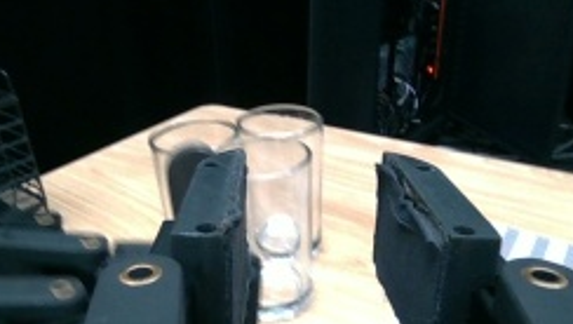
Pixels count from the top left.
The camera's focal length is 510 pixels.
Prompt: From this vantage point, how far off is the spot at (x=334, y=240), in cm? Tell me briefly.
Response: Looking through the camera, the spot at (x=334, y=240) is about 42 centimeters away.

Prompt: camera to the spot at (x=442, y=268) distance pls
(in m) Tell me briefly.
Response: Along the camera's viewing axis, the spot at (x=442, y=268) is 0.08 meters out.

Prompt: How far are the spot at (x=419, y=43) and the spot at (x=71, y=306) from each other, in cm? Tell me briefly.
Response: Straight-line distance, the spot at (x=419, y=43) to the spot at (x=71, y=306): 204 centimeters.

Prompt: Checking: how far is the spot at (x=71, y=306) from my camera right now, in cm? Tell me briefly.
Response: From the lens, the spot at (x=71, y=306) is about 11 centimeters away.

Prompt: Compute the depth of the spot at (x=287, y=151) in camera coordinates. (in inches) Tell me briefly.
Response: In camera coordinates, the spot at (x=287, y=151) has a depth of 14 inches.

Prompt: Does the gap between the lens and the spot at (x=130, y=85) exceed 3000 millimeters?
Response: No

